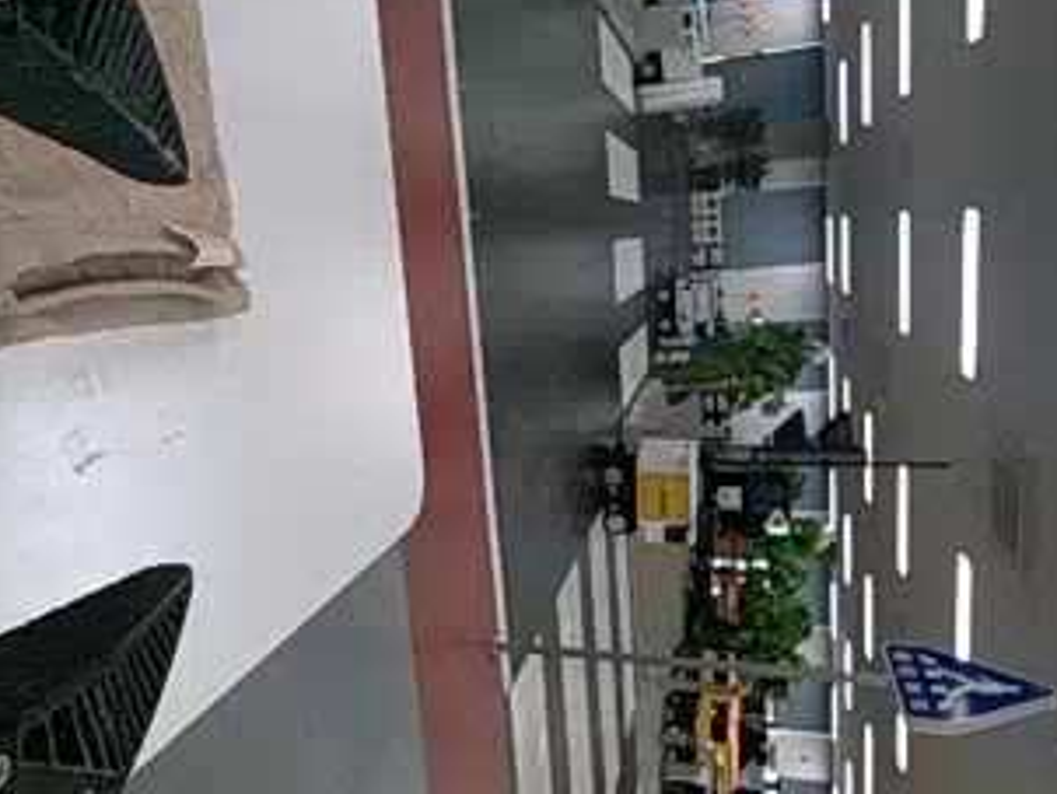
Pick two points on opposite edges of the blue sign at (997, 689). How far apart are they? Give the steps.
Real size ≈ 49.5 cm
Edge pixels: (897, 689), (1051, 689)
Apparent size = 1051 - 897 = 154 px
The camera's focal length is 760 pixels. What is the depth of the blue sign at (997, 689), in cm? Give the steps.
Depth = focal length × real size / apparent size = 760 × 49.5 / 154 = 244.3 cm
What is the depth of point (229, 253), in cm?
33.8
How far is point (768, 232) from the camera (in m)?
13.178
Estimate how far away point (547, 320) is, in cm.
444.8
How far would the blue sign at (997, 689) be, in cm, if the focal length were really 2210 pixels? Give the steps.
Depth = focal length × real size / apparent size = 2210 × 49.5 / 154 = 710.4 cm
